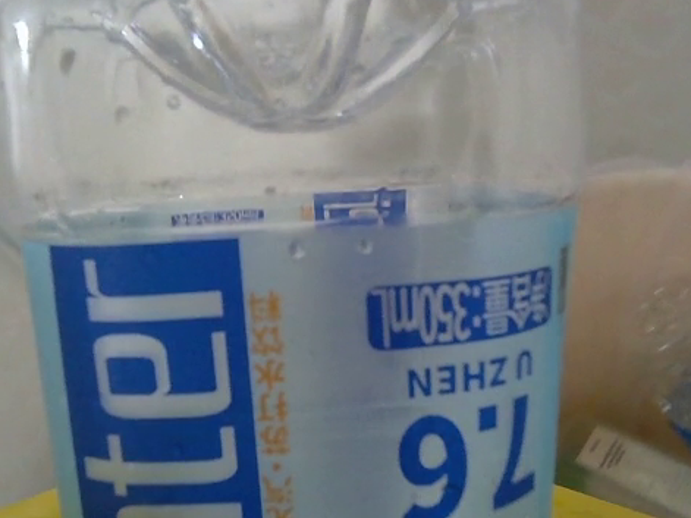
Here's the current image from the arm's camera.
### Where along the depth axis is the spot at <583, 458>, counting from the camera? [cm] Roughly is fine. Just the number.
40

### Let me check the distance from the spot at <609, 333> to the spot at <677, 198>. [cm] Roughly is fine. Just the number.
12

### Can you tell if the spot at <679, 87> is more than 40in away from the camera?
no

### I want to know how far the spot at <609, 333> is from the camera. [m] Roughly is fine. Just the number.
0.39

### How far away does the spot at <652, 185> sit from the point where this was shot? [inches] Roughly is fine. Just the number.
12

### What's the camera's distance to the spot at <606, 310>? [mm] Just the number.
381

